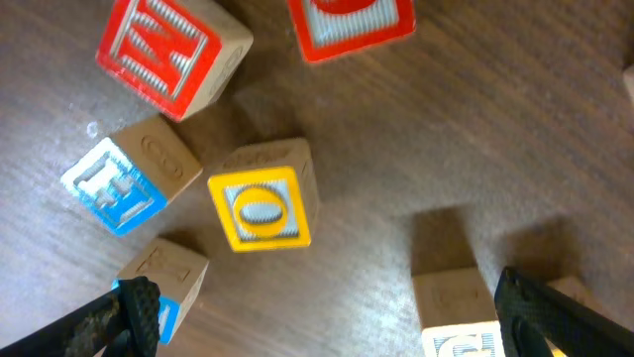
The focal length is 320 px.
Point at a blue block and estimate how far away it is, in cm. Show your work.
Pixel: (104, 179)
Endpoints: (83, 157), (143, 222)
Apparent span = √((143 − 83)² + (222 − 157)²) = 88 px
Actual span ≈ 2.9 cm
Depth = focal length × actual span ÷ apparent span = 320 × 2.9 ÷ 88 = 10.5 cm
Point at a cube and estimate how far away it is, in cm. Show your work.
Pixel: (135, 172)
Endpoints: (91, 210), (176, 135)
Apparent span = √((176 − 91)² + (210 − 135)²) = 113 px
Actual span ≈ 4.1 cm
Depth = focal length × actual span ÷ apparent span = 320 × 4.1 ÷ 113 = 11.6 cm
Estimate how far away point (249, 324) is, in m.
0.18
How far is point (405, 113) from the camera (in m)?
0.12
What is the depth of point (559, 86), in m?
0.11
